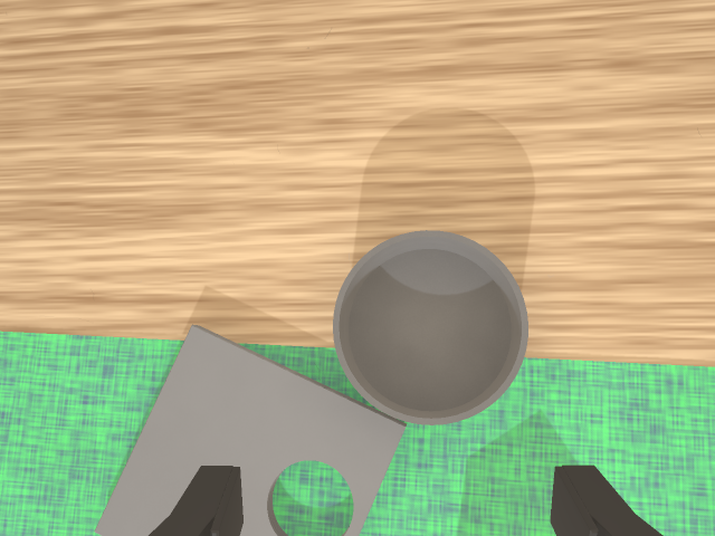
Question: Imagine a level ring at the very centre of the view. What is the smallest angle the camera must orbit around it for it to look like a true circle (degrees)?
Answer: 11

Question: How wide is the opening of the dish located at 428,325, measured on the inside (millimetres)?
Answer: 84

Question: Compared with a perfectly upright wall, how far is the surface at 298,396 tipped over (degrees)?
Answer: 90

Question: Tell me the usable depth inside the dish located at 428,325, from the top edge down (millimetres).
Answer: 31

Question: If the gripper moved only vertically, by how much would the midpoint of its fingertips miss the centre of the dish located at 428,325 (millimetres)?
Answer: 50

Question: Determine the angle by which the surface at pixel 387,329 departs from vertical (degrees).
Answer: 90

